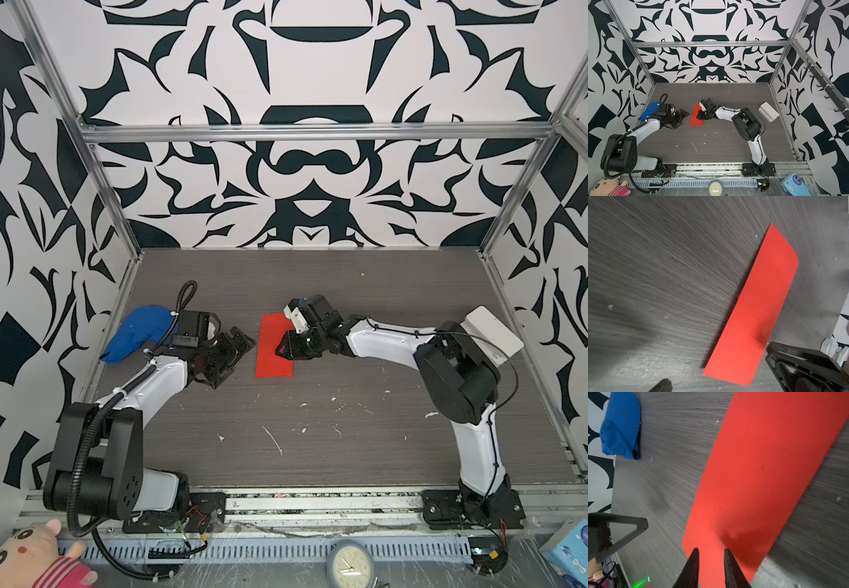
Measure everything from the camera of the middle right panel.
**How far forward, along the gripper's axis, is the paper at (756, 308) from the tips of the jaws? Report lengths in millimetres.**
116

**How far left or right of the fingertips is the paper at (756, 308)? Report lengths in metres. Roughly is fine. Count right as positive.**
0.04

